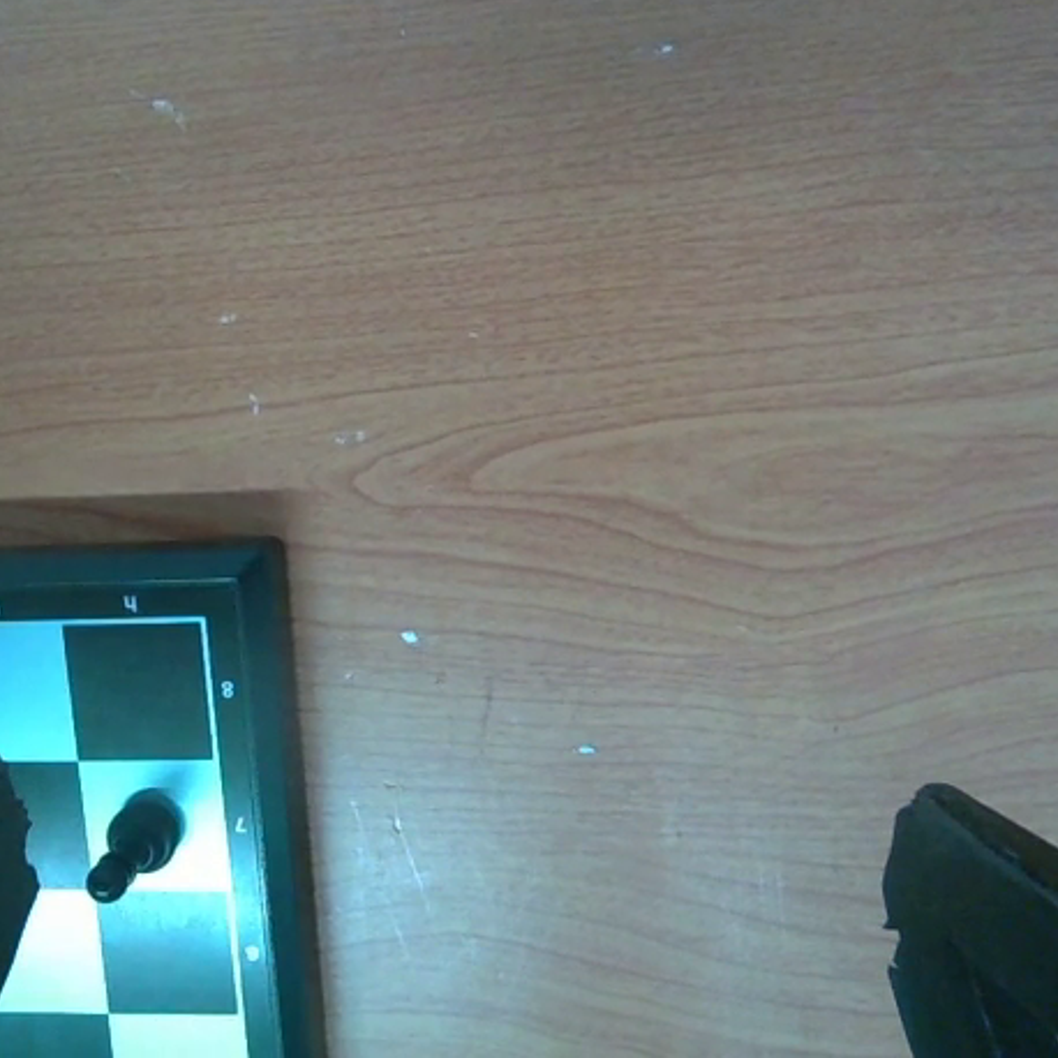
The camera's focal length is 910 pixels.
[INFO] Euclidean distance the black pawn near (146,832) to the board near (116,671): 36 millimeters.
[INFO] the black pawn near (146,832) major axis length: 26 millimeters.
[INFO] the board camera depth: 198 millimeters.
